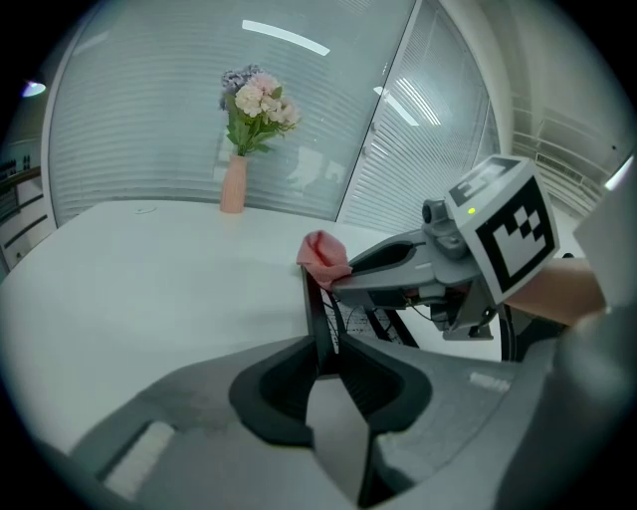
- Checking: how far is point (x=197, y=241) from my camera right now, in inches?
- It's 7.2 in away.
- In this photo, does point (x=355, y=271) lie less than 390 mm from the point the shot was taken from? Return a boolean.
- True
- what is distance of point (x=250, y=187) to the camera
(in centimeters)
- Depth: 38.5 cm.
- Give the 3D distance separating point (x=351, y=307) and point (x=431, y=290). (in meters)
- I get 0.087 m.
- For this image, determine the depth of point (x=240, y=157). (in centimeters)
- It's roughly 26.1 cm from the lens.
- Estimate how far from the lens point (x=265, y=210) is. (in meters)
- About 0.400 m from the camera.
